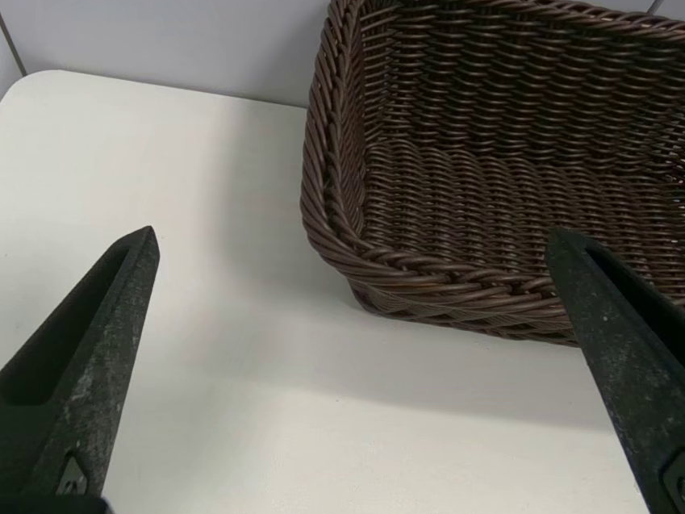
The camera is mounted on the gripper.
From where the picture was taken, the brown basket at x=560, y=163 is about 14.5 inches away.
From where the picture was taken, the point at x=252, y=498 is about 9.4 inches away.
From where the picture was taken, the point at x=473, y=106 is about 13.5 inches away.
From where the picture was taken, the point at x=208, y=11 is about 12.8 inches away.
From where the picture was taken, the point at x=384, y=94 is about 13.1 inches away.
